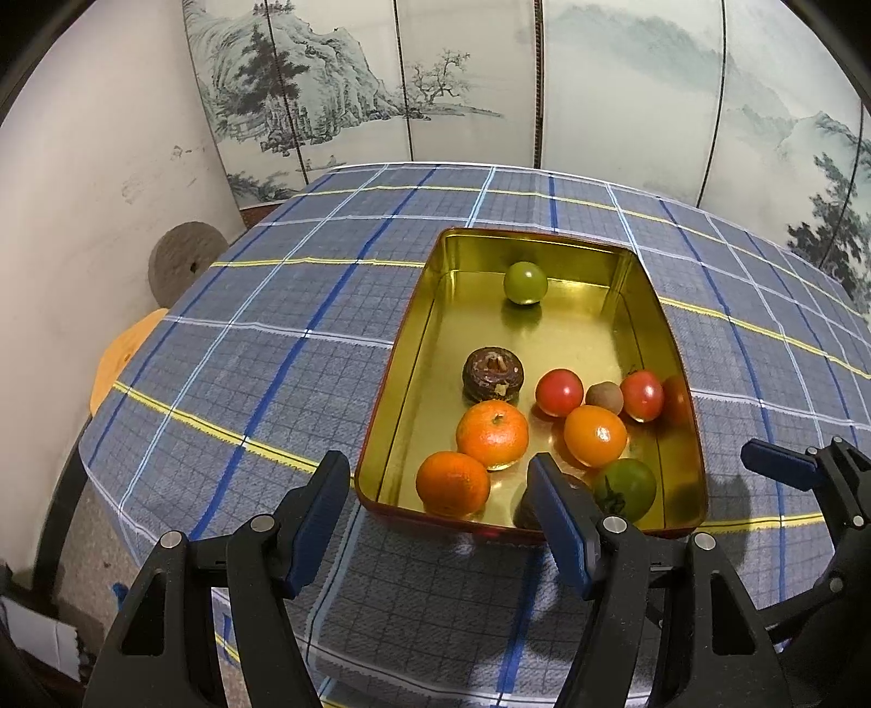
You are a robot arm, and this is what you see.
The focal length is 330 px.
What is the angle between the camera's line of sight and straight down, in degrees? 41
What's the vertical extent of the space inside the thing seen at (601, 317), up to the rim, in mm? 47
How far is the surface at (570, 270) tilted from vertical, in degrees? 0
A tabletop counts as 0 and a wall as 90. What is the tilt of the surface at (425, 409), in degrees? 2
